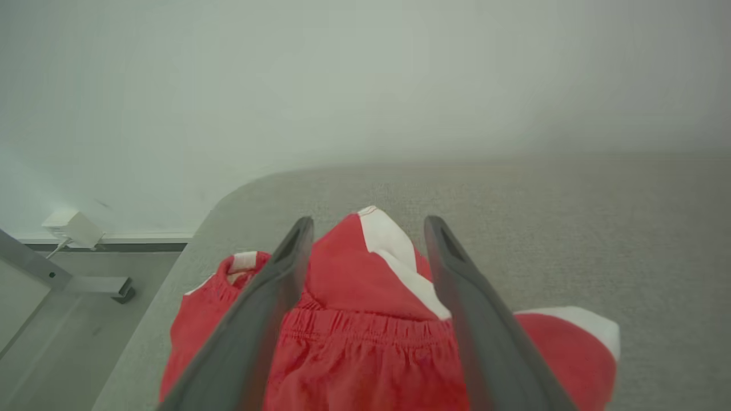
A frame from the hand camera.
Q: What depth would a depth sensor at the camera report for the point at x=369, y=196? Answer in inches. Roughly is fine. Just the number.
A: 12
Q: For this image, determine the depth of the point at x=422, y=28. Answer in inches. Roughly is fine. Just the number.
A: 13
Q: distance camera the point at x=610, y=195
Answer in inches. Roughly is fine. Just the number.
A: 10
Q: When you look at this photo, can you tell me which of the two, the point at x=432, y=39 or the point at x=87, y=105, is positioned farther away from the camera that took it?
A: point at x=87, y=105
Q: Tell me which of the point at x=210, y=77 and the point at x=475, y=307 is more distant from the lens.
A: point at x=210, y=77
